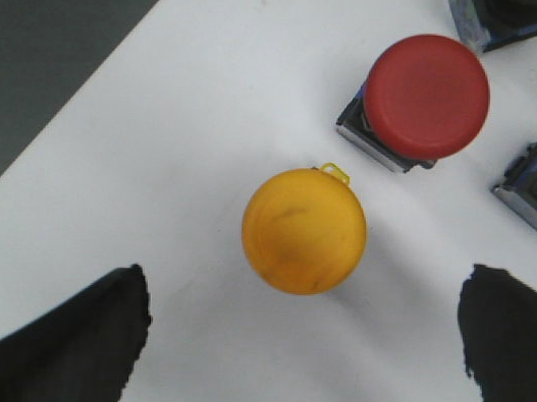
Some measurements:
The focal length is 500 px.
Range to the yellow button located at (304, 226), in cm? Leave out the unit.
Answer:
15.0
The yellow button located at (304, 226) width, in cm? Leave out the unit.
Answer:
3.8
